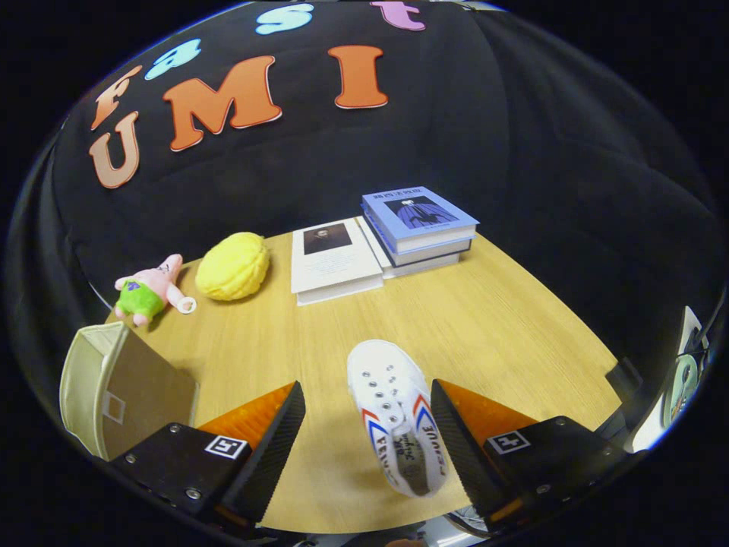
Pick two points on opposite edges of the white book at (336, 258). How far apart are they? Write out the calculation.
Real span ~ 16.1 cm
Endpoints: (292, 269), (372, 250)
Span in the image = sqrt((372 - 292)**2 + (269 - 250)**2) = 82 px
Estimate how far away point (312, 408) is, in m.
0.265
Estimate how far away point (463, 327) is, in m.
0.339
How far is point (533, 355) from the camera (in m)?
0.269
